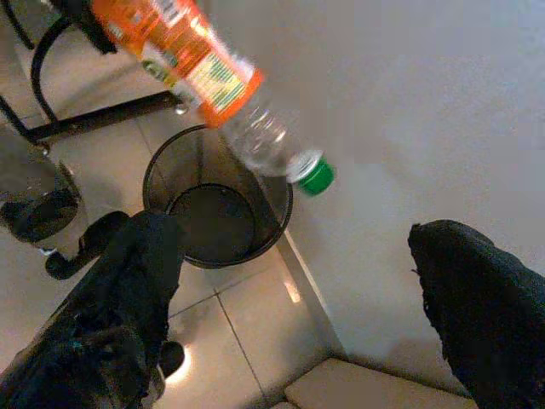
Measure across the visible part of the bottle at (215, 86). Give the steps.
Physical span ~ 4.1 cm
Opposite edges: (195, 109), (242, 58)
Span in the image = sqrt((242 - 195)**2 + (109 - 58)**2) = 69 px
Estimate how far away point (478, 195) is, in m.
0.308
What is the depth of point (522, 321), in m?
0.062
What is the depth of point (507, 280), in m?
0.067
